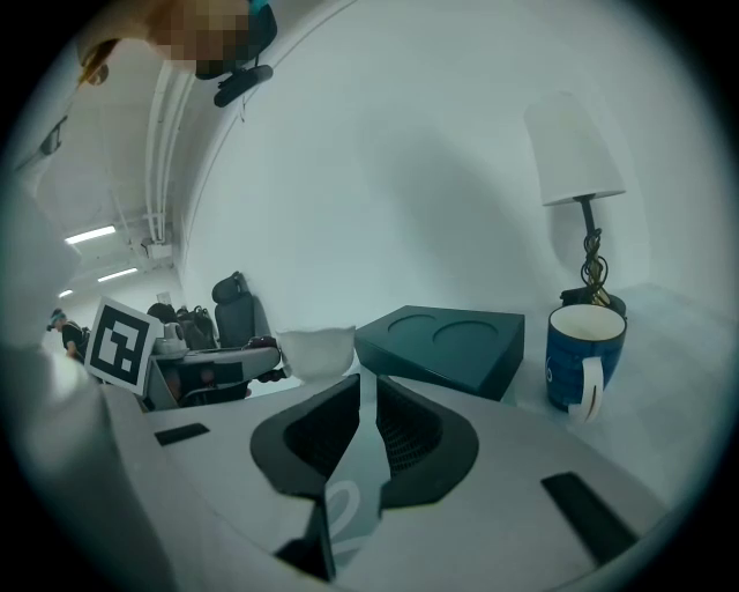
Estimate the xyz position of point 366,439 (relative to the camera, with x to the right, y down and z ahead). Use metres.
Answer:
(-0.005, 0.170, 0.168)

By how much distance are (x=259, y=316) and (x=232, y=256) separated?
43.7cm

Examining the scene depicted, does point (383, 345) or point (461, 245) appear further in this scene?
point (461, 245)

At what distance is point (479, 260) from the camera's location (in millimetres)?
349

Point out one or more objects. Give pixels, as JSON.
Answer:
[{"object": "table lamp", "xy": [572, 143]}]

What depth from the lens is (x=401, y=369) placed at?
0.198m

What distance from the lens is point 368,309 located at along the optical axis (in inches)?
21.08

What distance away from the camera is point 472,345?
0.567 feet

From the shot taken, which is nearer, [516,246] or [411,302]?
[516,246]

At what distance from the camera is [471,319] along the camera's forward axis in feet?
0.724

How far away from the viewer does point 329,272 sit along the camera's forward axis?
0.573m

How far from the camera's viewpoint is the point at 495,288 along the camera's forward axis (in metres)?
0.346

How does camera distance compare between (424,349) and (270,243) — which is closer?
(424,349)

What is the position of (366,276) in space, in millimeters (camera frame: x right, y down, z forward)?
(-13, -47, 508)

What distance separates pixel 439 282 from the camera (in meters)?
0.408

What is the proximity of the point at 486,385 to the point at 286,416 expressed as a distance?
5.96 inches

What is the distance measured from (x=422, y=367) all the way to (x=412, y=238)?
32.5cm

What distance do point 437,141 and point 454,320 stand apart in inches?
15.38
